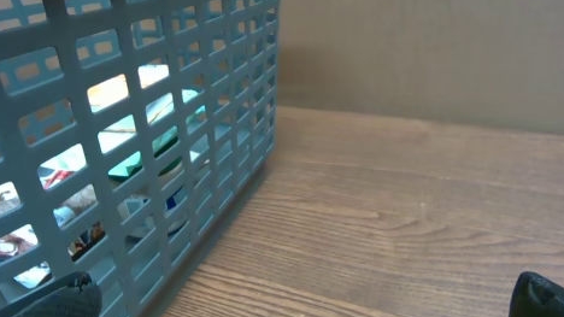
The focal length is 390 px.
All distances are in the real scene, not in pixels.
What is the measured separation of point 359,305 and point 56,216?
0.217 m

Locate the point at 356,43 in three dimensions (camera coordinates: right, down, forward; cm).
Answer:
(11.5, -17.7, 60.1)

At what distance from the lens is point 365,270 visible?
1.087ft

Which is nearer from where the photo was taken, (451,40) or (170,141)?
(170,141)

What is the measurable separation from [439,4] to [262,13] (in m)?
0.303

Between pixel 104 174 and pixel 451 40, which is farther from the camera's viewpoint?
pixel 451 40

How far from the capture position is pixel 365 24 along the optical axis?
58.1 cm

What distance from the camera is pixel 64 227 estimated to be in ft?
0.643

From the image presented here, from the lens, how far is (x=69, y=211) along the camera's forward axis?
0.212m

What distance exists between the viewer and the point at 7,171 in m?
0.165

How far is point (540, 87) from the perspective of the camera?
52.1 cm

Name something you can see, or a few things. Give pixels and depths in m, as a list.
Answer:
- basket wall (129, 144): 0.225 m

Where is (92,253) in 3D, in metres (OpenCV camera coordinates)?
(-0.103, 0.052, 0.217)

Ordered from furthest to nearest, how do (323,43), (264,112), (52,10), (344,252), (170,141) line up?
(323,43) > (264,112) > (344,252) > (170,141) > (52,10)

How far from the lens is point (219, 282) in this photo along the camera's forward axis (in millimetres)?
331

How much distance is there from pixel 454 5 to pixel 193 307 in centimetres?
49.4

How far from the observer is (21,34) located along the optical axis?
15.5 cm

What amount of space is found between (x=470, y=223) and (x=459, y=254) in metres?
0.049
